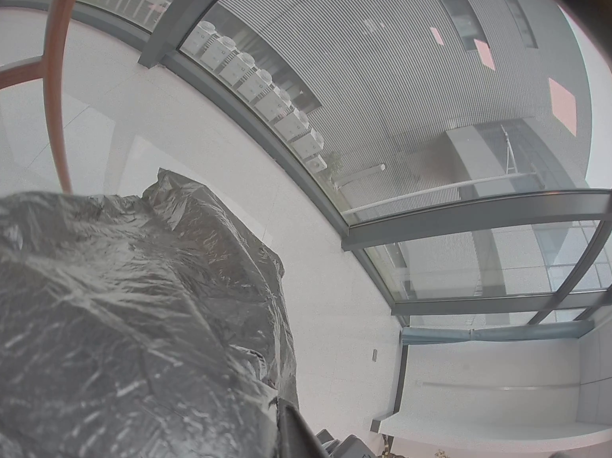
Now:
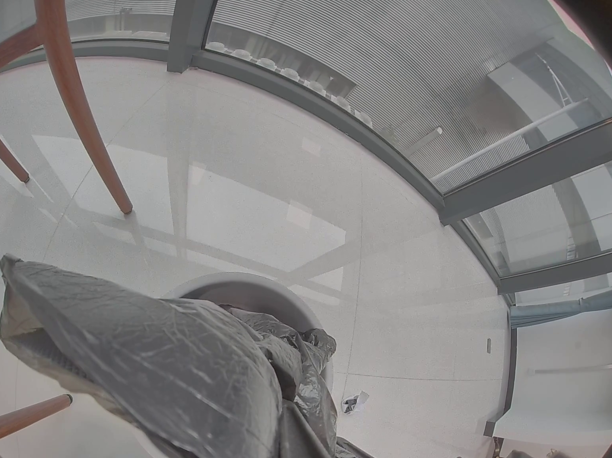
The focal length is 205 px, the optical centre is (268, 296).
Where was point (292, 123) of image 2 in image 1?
[226, 141]
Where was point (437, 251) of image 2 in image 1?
[329, 269]
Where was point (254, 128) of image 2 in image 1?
[191, 139]
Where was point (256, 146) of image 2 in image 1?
[188, 156]
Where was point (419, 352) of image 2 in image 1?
[296, 347]
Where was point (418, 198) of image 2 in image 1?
[324, 224]
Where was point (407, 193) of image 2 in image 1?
[313, 218]
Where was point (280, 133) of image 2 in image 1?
[212, 148]
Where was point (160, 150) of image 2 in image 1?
[106, 145]
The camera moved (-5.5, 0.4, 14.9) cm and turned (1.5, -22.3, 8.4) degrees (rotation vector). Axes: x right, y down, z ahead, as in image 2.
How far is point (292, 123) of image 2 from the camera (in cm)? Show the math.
In image 1: (226, 141)
Lens distortion: too large to triangulate
Estimated depth ~ 54.1 cm
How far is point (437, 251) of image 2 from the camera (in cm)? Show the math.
In image 1: (329, 269)
Lens distortion: too large to triangulate
Estimated depth ~ 76.9 cm
